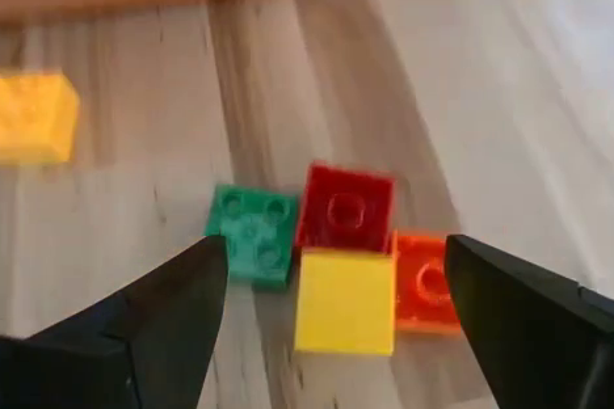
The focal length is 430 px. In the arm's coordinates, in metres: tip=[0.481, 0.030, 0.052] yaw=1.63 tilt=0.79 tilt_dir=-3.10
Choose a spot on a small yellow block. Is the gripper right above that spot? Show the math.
Small yellow block: at (347, 287)
Going straight down, the gripper lands at: (332, 275)
Gap right in the image ≈ 0.004 m
Gap up in the image ≈ -0.003 m
Image right, in the arm's axes = (cos(yaw), sin(yaw)) = (cos(1.63), sin(1.63)) = (-0.059, 0.998)
Image up, in the arm's axes = (-sin(yaw), cos(yaw)) = (-0.998, -0.059)
Move = gap right * image right + gap up * image up = 0.004 * (-0.059, 0.998) + (-0.003) * (-0.998, -0.059) = (0.003, 0.004) m
Target = tip + move = (0.481, 0.030) + (0.003, 0.004) = (0.484, 0.034) m
Distance to move = sqrt(0.003^2 + 0.004^2) = 0.005 m
Lined up (within 0.02 m)? 0.005 < 0.02, so yes
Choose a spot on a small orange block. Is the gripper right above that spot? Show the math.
Small orange block: at (425, 310)
Going straight down, the gripper lands at: (332, 275)
Gap right in the image ≈ 0.031 m
Gap up in the image ≈ -0.009 m
Image right, in the arm's axes = (cos(yaw), sin(yaw)) = (cos(1.63), sin(1.63)) = (-0.059, 0.998)
Image up, in the arm's axes = (-sin(yaw), cos(yaw)) = (-0.998, -0.059)
Move = gap right * image right + gap up * image up = 0.031 * (-0.059, 0.998) + (-0.009) * (-0.998, -0.059) = (0.007, 0.031) m
Target = tip + move = (0.481, 0.030) + (0.007, 0.031) = (0.488, 0.061) m
Distance to move = sqrt(0.007^2 + 0.031^2) = 0.032 m
Lined up (within 0.02 m)? 0.032 >= 0.02, so no
